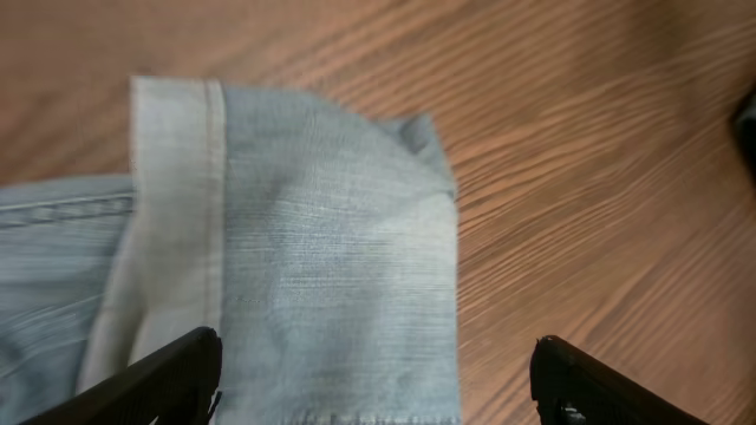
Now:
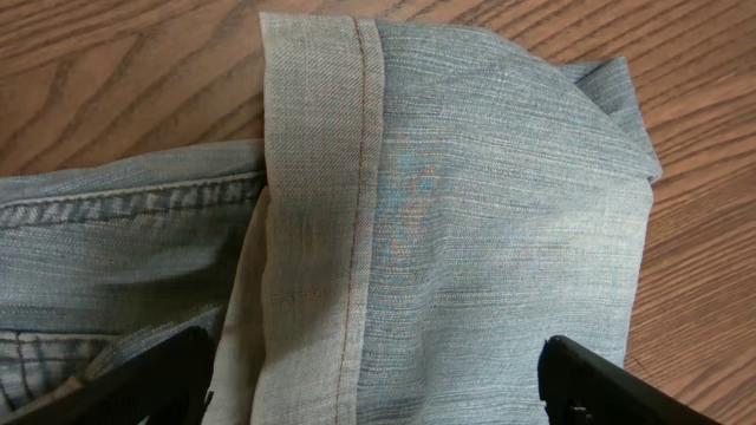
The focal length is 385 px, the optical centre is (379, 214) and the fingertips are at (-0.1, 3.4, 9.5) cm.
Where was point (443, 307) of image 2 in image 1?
[289, 288]
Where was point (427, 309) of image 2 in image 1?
[275, 289]
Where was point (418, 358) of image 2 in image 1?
[271, 330]
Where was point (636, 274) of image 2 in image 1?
[453, 266]
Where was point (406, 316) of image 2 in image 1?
[259, 293]
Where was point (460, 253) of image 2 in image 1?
[300, 246]
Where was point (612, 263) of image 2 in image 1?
[431, 257]
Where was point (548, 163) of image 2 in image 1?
[359, 178]
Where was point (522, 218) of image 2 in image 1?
[346, 219]
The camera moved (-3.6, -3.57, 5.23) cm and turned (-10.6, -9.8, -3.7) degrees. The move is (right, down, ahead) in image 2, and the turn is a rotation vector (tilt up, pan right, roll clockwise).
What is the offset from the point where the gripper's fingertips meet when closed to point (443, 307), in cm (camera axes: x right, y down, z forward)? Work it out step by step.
In image 1: (289, 288)
Lens distortion: small
With the camera's turn undone = (289, 288) rotated by (10.6, 9.8, 3.7) degrees = (355, 211)
Disparity in y = 211 - 307 = -96 px
Pixels from centre = 211 - 214 = -3 px
Depth = (focal length * move down - pixels from centre * move ahead) / disparity = (385 * (-3.57) - (-3) * 5.23) / (-96) = (-1374.45 - (-15.69)) / (-96) = -1358.76 / (-96) = 14.2 cm
Right of the camera = (x - centre x) * depth / focal length = (443 - 379) * 14.2 / 385 = 2.4 cm
Down from the camera = (y - centre y) * depth / focal length = (307 - 214) * 14.2 / 385 = 3.4 cm
From the fingertips = (right, down, depth) - fingertips = (2.4, 3.4, 14.2) - (-0.1, 3.4, 9.5) = (2.5, 0.0, 4.7) cm
Would the fingertips close on that exact spot? no
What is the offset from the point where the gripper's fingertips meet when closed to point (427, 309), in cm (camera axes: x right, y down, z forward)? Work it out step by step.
In image 1: (275, 289)
Lens distortion: small
With the camera's turn undone = (275, 289) rotated by (10.6, 9.8, 3.7) degrees = (342, 211)
Disparity in y = 211 - 309 = -98 px
Pixels from centre = 211 - 214 = -3 px
Depth = (focal length * move down - pixels from centre * move ahead) / disparity = (385 * (-3.57) - (-3) * 5.23) / (-98) = (-1374.45 - (-15.69)) / (-98) = -1358.76 / (-98) = 13.9 cm
Right of the camera = (x - centre x) * depth / focal length = (427 - 379) * 13.9 / 385 = 1.7 cm
Down from the camera = (y - centre y) * depth / focal length = (309 - 214) * 13.9 / 385 = 3.4 cm
From the fingertips = (right, down, depth) - fingertips = (1.7, 3.4, 13.9) - (-0.1, 3.4, 9.5) = (1.8, 0.0, 4.4) cm
Would the fingertips close on that exact spot? no
